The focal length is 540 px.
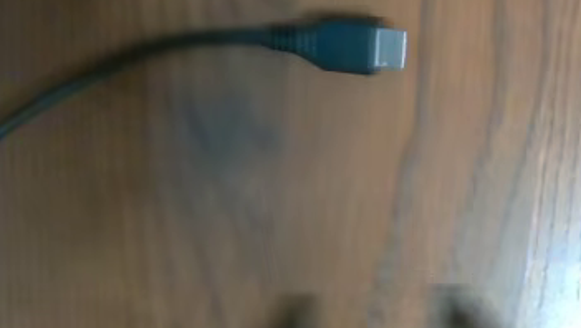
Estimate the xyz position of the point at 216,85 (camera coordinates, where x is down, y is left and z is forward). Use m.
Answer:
(-0.031, 0.029, 0.218)

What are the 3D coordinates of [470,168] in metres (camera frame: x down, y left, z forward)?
(0.002, -0.068, 0.196)

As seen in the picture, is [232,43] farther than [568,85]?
Yes

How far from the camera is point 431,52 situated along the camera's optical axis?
197mm

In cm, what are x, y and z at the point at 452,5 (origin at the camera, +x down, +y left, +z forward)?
(-5.9, -6.1, 19.4)

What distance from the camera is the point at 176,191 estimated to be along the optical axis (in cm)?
22.4

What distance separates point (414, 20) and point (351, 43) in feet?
0.088

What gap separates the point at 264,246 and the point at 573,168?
0.122 m

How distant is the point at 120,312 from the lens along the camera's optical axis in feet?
0.764

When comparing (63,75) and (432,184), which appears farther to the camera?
(63,75)

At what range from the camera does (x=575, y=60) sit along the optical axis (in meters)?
0.184

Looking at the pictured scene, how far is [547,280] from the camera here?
191 millimetres

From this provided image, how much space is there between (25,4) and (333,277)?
0.553 feet

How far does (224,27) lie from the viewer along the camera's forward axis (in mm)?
215

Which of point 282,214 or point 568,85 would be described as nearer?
point 568,85

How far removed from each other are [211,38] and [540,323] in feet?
0.551

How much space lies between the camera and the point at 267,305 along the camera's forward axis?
21.8 centimetres

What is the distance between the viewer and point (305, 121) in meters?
0.210

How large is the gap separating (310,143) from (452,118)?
0.182 ft

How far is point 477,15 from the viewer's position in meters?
0.192

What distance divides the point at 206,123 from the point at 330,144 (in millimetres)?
51
